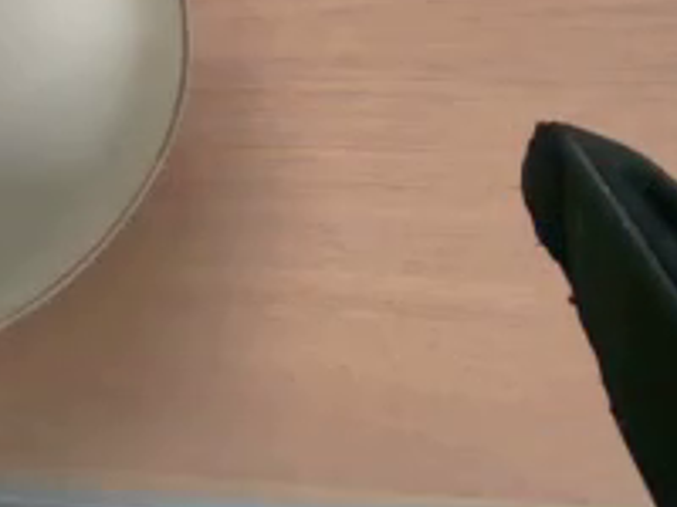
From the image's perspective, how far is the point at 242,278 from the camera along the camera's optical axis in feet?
0.80

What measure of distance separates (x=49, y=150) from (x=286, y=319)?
0.212 feet

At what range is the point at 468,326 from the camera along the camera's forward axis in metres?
0.24

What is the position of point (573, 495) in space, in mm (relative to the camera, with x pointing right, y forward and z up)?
(42, 236, -46)

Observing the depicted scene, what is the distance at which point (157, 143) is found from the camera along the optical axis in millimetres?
230

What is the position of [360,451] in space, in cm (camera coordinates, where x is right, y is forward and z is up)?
(0.3, 23.3, -3.9)

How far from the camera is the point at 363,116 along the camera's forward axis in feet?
0.85

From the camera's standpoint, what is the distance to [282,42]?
0.26 metres

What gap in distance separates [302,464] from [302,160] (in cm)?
6.7

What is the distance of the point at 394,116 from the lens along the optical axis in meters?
0.26

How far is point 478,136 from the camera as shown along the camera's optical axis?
0.851 ft

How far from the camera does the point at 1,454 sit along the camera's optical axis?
22.5 cm

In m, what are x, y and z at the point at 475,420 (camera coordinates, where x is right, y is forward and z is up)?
(0.025, 0.237, -0.033)

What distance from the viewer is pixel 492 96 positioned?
10.37 inches
